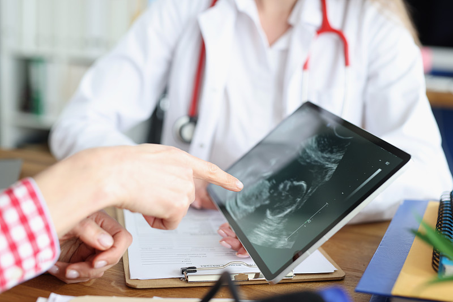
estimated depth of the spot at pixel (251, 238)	65.3cm.
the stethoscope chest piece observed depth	104.2cm.
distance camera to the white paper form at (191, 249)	67.7cm.
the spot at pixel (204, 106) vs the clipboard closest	The clipboard.
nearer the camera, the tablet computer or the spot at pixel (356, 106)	The tablet computer.
